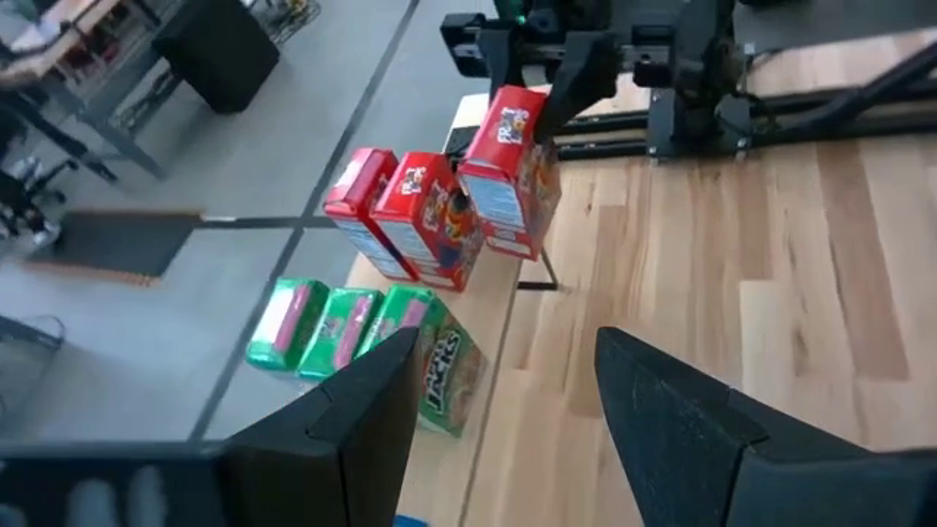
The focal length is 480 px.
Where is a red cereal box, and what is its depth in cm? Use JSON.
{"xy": [359, 188], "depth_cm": 41.6}
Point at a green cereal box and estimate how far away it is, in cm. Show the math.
Pixel: (353, 305)
Opposite edges: (316, 379), (360, 288)
Size in pixels = √((360 − 316)² + (379 − 288)²) = 101 px
Real size ≈ 7.1 cm
Distance = focal length × real size / size in pixels = 480 × 7.1 / 101 = 33.7 cm
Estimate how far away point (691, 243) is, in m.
0.576
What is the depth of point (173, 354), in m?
2.089
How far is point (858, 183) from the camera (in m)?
0.541
